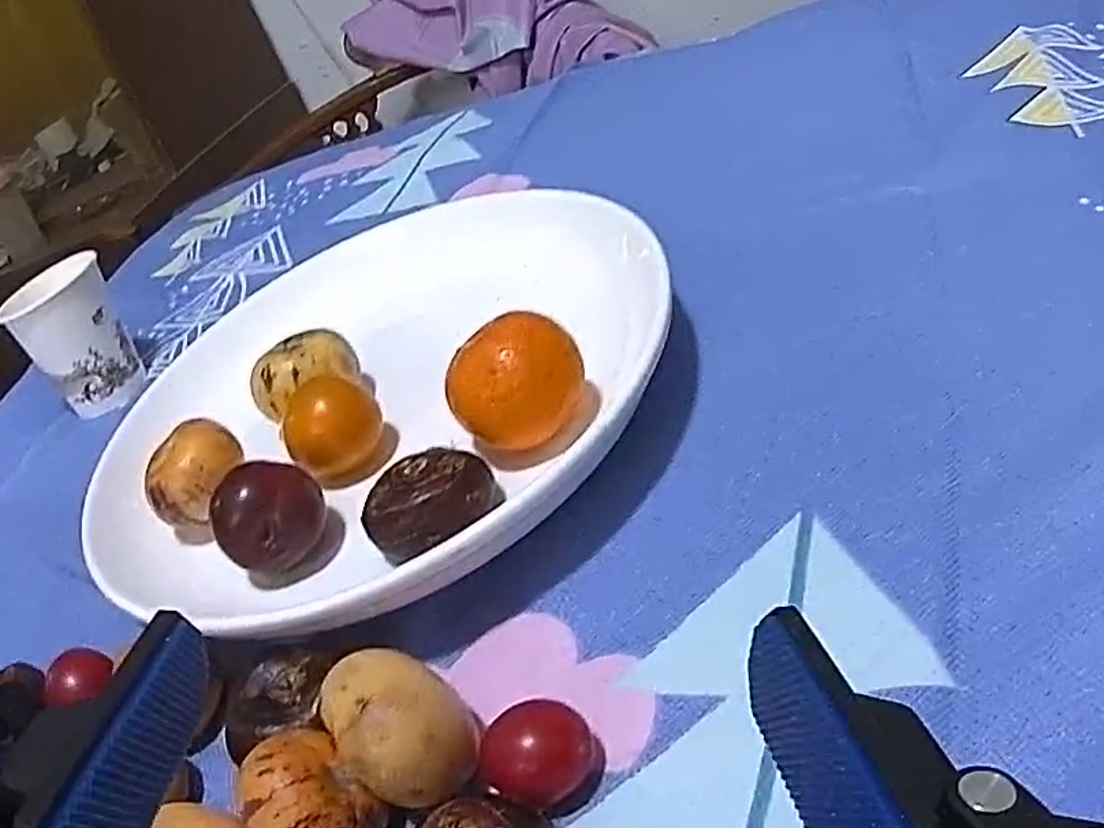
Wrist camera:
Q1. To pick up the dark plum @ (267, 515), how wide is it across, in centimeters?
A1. 4.2 centimeters.

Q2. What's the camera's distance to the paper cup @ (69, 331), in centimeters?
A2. 44.6 centimeters.

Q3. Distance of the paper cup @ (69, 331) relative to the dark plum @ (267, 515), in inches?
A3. 10.1 inches.

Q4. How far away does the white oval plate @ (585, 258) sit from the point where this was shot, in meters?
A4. 0.351 meters.

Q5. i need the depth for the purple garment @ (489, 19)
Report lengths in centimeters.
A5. 109.0 centimeters.

